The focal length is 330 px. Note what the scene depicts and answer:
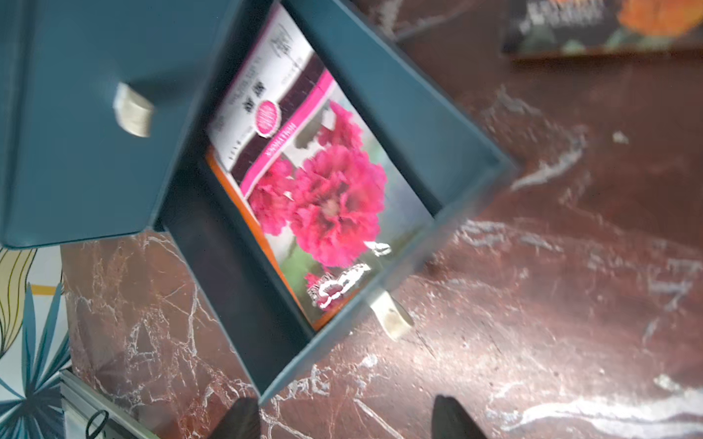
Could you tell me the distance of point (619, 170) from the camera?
0.15m

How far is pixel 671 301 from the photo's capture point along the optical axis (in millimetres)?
144

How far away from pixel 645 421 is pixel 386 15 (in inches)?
9.24

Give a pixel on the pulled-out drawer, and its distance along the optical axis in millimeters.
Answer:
[395, 97], 202 millimeters

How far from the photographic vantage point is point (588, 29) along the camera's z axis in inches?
5.57

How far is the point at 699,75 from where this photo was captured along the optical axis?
13.5 centimetres

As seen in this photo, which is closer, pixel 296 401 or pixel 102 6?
pixel 102 6

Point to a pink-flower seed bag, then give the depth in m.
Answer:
(323,189), 0.224 m

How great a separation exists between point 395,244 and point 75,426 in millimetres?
722

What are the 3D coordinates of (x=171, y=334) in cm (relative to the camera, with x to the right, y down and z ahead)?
(-20.6, 12.2, 37.4)

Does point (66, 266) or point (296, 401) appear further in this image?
point (66, 266)

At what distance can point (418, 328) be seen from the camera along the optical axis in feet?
0.68

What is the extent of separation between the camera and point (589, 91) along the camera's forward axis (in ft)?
0.51

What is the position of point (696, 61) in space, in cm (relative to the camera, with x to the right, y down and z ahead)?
(13.6, -5.8, 13.6)

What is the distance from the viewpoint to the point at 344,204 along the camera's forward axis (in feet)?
0.71

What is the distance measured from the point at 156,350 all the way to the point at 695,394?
464mm

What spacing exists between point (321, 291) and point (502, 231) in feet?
0.40

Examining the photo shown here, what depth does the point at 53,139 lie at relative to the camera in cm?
14.8

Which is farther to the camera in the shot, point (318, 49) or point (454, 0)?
point (318, 49)
